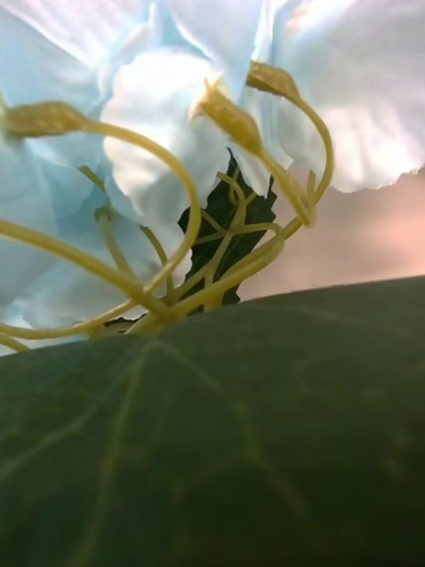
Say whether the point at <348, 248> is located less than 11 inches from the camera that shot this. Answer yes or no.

yes

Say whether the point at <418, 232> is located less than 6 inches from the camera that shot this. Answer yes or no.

yes

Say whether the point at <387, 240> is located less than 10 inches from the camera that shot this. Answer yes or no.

yes

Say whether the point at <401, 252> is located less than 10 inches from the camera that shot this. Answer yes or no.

yes

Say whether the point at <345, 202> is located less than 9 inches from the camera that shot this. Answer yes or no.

yes

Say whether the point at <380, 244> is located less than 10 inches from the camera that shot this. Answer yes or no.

yes

